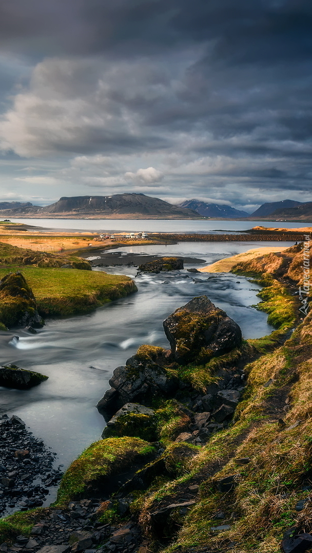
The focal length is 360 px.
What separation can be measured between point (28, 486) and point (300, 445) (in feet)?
31.7

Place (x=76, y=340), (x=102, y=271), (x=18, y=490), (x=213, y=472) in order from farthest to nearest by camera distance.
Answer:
(x=102, y=271) > (x=76, y=340) > (x=18, y=490) > (x=213, y=472)

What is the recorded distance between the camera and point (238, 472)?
30.3 feet

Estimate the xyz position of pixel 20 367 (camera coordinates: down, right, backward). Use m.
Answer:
(6.32, -9.33, -24.55)

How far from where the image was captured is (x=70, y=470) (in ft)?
42.4

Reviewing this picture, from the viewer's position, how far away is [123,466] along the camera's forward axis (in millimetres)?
13164

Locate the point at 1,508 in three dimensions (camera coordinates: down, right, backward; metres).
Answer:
(7.41, -4.94, -11.36)

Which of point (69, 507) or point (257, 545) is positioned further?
point (69, 507)

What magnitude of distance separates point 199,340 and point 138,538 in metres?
14.9

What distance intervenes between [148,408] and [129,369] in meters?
2.71

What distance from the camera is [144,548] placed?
27.3ft

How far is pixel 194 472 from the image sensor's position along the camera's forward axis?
1044 centimetres

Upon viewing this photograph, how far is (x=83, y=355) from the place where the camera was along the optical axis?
28.1 m

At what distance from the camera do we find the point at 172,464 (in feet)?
38.0

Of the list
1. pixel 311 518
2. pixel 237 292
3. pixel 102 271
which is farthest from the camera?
pixel 102 271

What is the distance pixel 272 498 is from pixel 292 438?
7.21 feet

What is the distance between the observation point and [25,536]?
945cm

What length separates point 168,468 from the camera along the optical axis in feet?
37.8

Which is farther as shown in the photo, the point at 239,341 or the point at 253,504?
the point at 239,341

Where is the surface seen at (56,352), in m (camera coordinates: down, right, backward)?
(6.03, -7.91, -28.36)

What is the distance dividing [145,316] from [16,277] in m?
14.4

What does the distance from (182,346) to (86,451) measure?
10.2m
